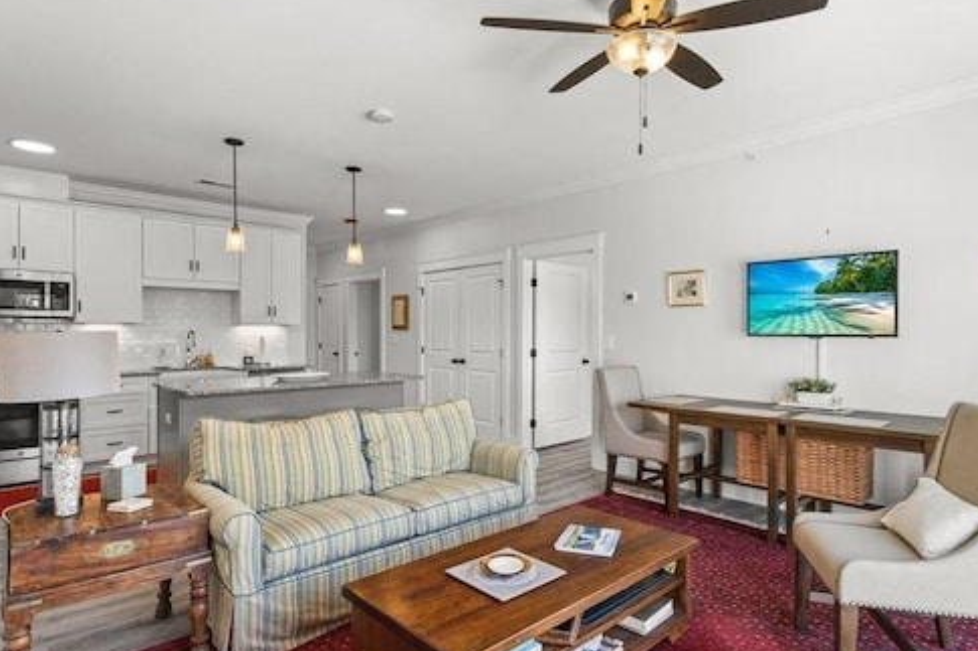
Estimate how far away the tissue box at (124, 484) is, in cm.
224.0
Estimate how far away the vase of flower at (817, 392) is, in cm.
370.4
